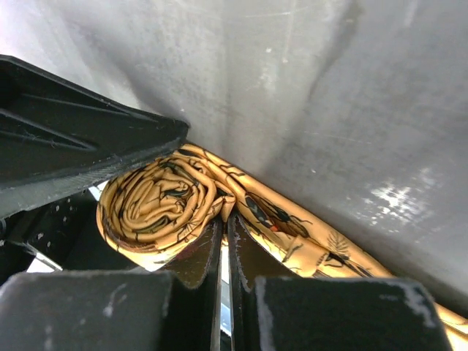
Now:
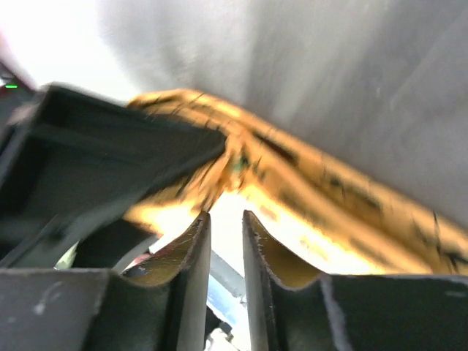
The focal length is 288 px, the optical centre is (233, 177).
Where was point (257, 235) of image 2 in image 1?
on the gripper
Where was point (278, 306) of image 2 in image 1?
on the gripper
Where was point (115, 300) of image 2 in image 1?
on the gripper
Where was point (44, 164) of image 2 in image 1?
out of view
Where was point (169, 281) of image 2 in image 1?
on the gripper
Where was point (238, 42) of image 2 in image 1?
[140, 37]
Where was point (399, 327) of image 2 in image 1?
on the gripper
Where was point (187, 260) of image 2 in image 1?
on the gripper
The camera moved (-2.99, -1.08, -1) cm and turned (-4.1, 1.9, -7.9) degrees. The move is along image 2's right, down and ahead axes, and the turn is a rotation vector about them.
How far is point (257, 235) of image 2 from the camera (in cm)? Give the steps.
Match in image 1: it moves with the camera, so can't triangulate
Estimated depth ≈ 10.9 cm
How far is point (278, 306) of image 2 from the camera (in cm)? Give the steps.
Match in image 1: it moves with the camera, so can't triangulate
Estimated depth ≈ 6.4 cm
